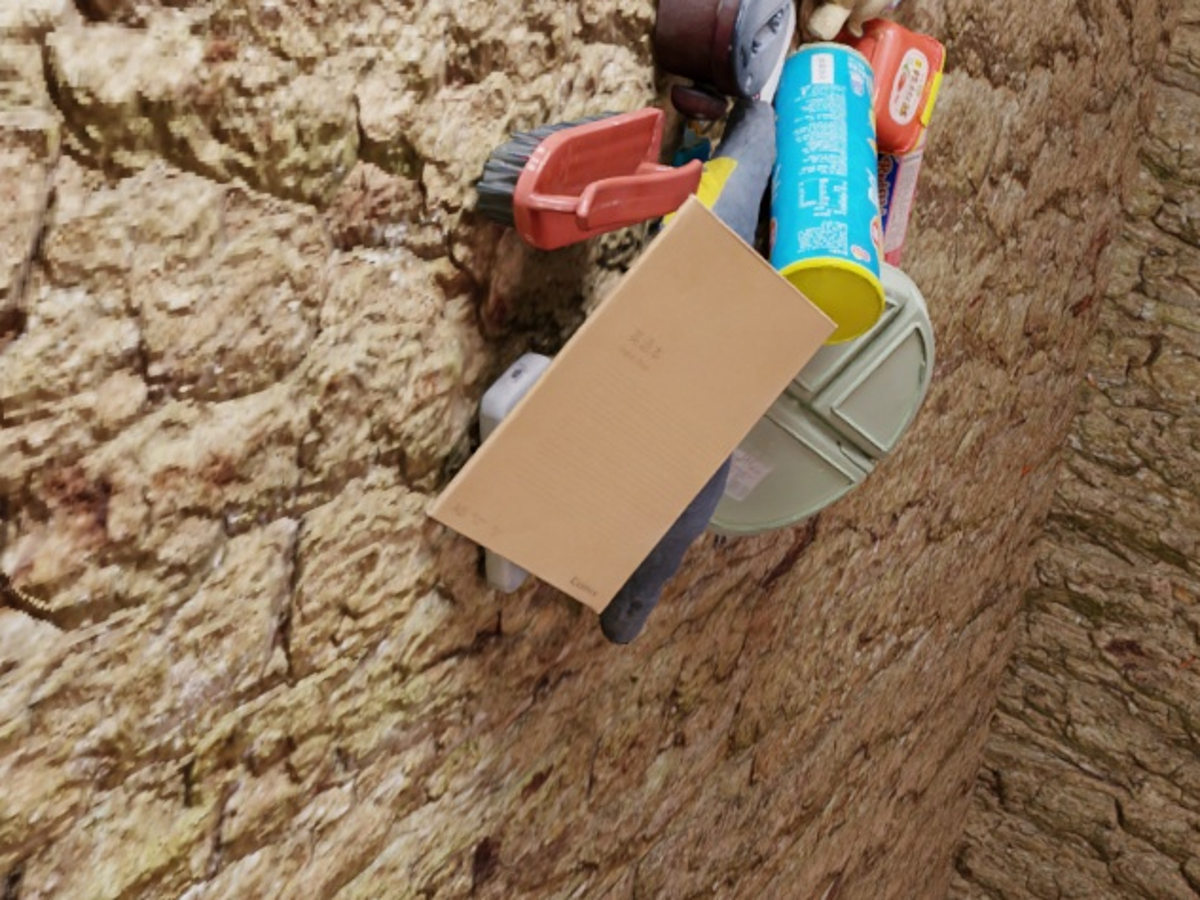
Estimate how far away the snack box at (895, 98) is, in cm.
125.8
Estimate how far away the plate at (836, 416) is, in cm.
117.7
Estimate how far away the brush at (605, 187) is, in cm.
87.5
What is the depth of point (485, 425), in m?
0.933
